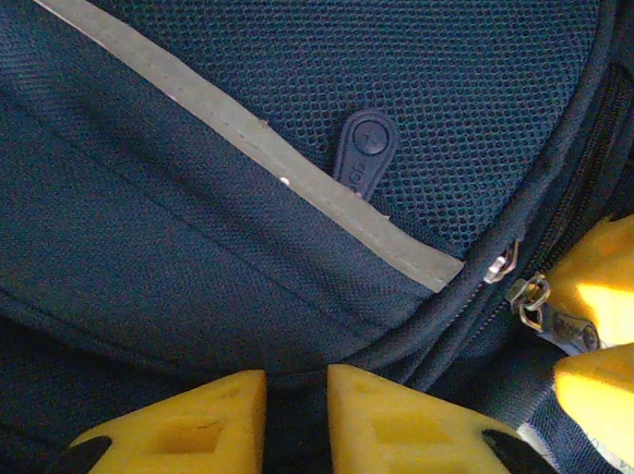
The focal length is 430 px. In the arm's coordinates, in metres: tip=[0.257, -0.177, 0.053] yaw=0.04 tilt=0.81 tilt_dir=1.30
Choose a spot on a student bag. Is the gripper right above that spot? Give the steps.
Student bag: at (264, 59)
Where the gripper would land: (295, 387)
Offset right in the picture ≈ -0.012 m
Offset up in the picture ≈ 0.067 m
Picture right, in the arm's axes = (cos(yaw), sin(yaw)) = (cos(0.04), sin(0.04)) = (0.999, 0.040)
Picture up, in the arm's axes = (-sin(yaw), cos(yaw)) = (-0.040, 0.999)
Move = offset right × picture right + offset up × picture up = -0.012 × (0.999, 0.040) + 0.067 × (-0.040, 0.999) = (-0.015, 0.066) m
Goal = tip + move = (0.257, -0.177) + (-0.015, 0.066) = (0.242, -0.111) m
Length of the move = √((-0.015)² + 0.066²) = 0.068 m
Lined up (within 0.02 m)? 0.068 ≥ 0.02, so no
